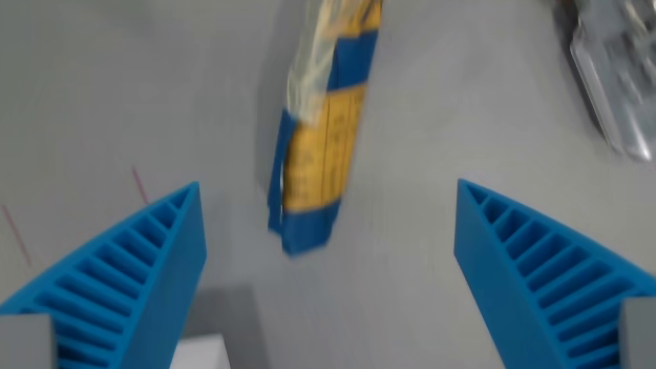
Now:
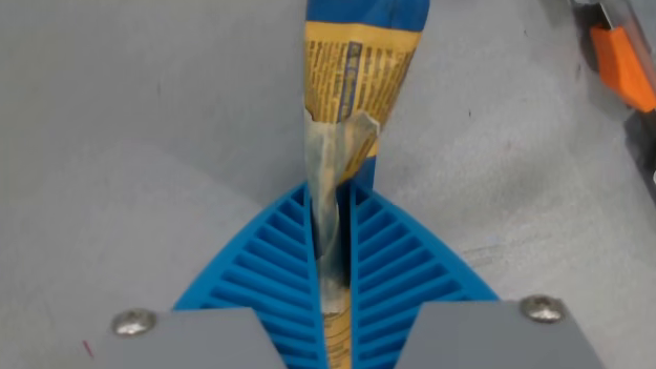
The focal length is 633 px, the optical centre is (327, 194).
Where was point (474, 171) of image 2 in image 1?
[439, 43]
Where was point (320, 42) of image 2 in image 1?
out of view
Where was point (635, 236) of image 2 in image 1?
[559, 104]
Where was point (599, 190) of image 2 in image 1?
[533, 65]
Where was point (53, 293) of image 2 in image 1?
[108, 124]
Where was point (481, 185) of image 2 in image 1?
[444, 55]
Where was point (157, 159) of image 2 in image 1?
[199, 16]
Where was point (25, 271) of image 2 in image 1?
[89, 103]
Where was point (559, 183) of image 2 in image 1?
[503, 57]
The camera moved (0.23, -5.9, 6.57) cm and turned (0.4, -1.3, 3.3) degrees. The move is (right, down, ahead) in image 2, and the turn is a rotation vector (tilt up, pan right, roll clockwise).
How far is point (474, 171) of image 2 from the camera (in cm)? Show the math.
Same point in image 1: (439, 43)
Lens distortion: small
Without the rotation = (439, 43) rotated by (-0.4, 1.3, -3.3) degrees = (445, 40)
Shift in y = 40 - 171 = -131 px
Pixels from centre = 40 - 194 = -154 px
Depth = (focal length · move down - pixels from centre · move ahead) / shift = (633 · (-5.9) - (-154) · 6.57) / (-131) = (-3734.7 - (-1011.78)) / (-131) = -2722.92 / (-131) = 20.8 cm
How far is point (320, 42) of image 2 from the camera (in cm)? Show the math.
Same point in image 1: out of view, so can't triangulate
Depth ≈ 15.7 cm
